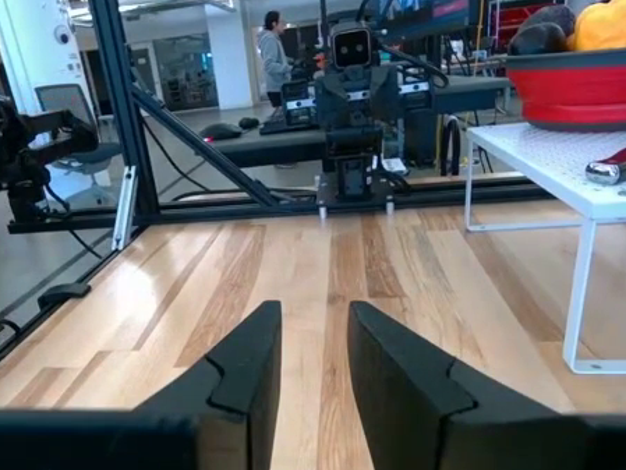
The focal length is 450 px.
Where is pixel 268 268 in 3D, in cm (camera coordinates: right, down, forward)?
(-5.7, 4.2, 57.2)

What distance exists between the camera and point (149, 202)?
0.76 meters

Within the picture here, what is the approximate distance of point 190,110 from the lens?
432.5cm

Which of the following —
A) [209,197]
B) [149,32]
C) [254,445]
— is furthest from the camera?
[149,32]

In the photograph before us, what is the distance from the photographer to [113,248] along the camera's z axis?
2.196ft

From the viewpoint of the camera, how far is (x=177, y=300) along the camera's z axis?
0.51 meters

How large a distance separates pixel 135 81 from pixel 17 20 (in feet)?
11.38

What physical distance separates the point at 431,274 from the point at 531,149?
163 mm

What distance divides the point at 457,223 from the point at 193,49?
4090mm

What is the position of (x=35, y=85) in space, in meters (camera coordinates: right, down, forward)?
(-2.188, -1.178, 3.397)

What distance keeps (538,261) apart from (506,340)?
0.576 ft

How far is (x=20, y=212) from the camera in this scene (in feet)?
2.54

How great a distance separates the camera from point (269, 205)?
751 mm

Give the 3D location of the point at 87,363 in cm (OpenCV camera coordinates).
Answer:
(-20.9, 11.9, 40.0)

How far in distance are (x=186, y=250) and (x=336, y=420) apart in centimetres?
40.3

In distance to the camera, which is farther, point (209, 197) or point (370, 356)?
point (209, 197)

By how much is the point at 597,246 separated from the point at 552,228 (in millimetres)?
71

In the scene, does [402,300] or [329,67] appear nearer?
[402,300]

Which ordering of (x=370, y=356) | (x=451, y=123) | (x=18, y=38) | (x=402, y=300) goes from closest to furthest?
(x=370, y=356)
(x=402, y=300)
(x=451, y=123)
(x=18, y=38)

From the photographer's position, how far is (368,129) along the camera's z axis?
27.28 inches

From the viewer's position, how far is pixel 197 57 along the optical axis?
4.16 m

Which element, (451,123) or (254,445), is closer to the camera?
(254,445)

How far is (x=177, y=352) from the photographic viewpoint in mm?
410
